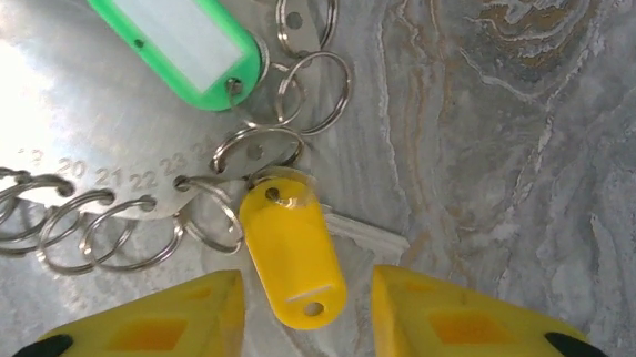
Q1. Sideways and up-down adjustment to point the claw at the green tag at 169,26 in inches? Answer in a sentence.
A1. The move is 1.3 inches to the left and 2.0 inches up.

Q2. Moving forward 0.6 inches along where it's aimed, does the hand stay short of the green tag at 169,26? Reply YES or NO.
A2. YES.

Q3. What forward distance along the approach axis separates the fingertips from the yellow tag at 293,252 in inches? Tell me briefly.
A3. Around 0.6 inches forward.

